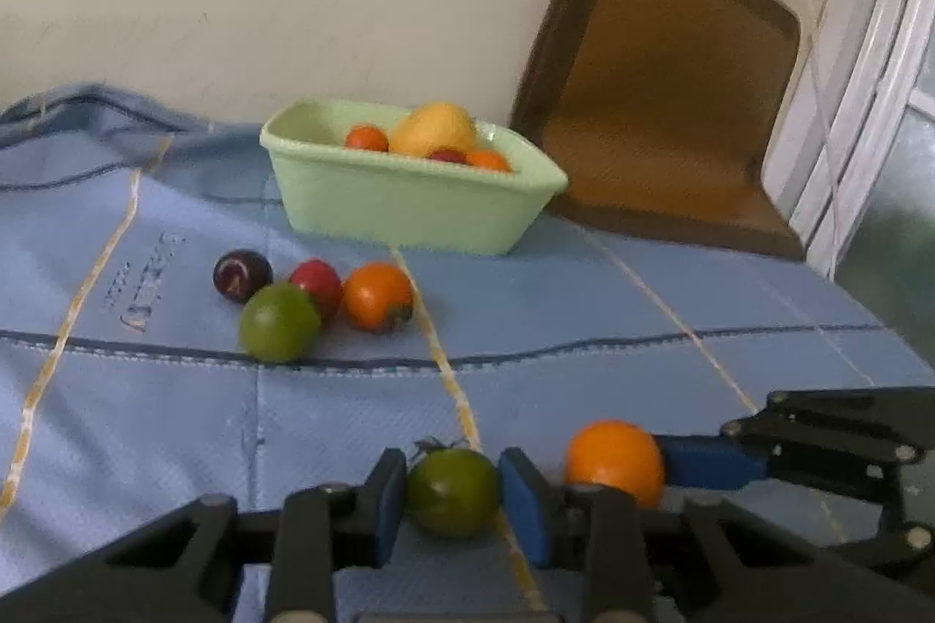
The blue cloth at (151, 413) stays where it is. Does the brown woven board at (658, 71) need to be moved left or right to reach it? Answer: left
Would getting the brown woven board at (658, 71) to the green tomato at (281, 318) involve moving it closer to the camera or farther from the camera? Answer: closer
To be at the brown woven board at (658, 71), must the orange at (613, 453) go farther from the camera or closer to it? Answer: farther
